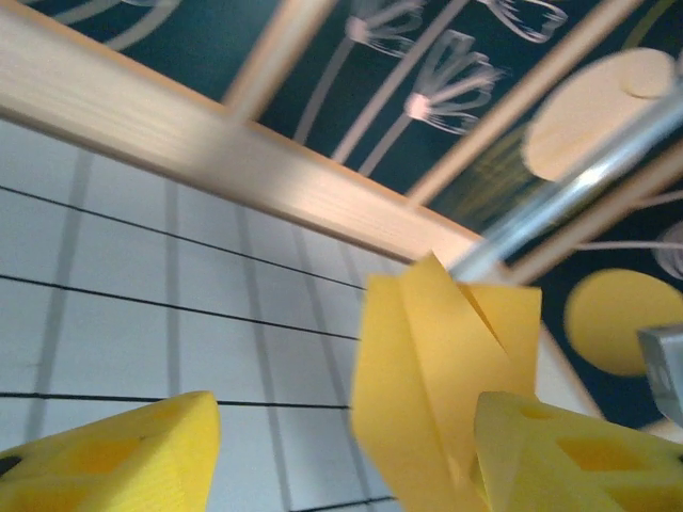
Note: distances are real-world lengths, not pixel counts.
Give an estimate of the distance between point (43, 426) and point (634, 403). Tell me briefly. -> From point (43, 426) to point (634, 403) it is 77.5 cm.
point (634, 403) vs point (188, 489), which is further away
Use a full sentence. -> Of point (634, 403) and point (188, 489), the camera is farther from point (634, 403).
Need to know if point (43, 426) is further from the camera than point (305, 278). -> No
